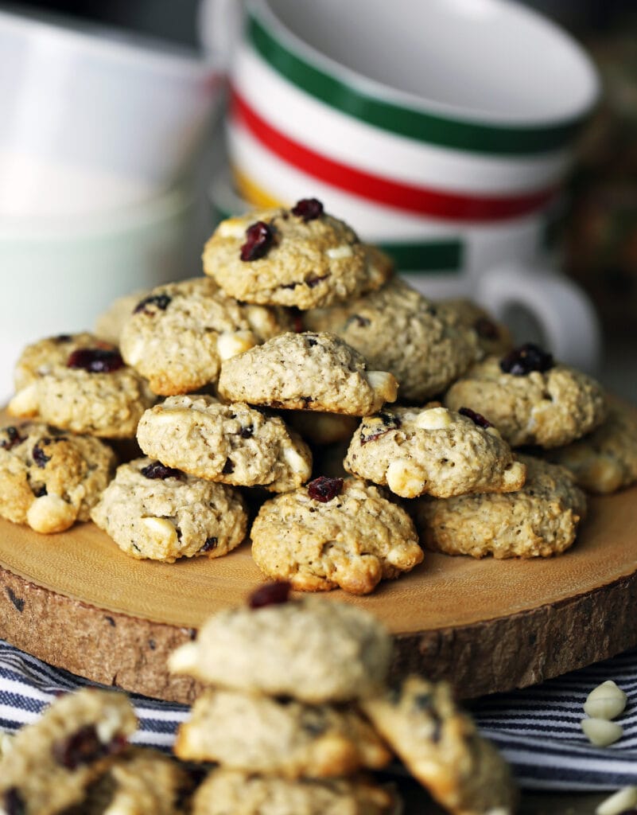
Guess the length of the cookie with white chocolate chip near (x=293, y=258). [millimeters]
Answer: 51 mm end to end.
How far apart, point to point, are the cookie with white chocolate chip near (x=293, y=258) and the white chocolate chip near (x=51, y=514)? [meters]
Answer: I'd say 0.10 m.
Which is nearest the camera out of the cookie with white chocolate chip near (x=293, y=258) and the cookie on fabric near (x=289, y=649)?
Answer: The cookie on fabric, by the look of it.
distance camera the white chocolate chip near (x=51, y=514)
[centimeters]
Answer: Somewhere near 42 cm.
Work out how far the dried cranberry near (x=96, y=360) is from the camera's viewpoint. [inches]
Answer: I'd say 17 in.
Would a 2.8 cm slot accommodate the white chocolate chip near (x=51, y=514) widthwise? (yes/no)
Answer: yes
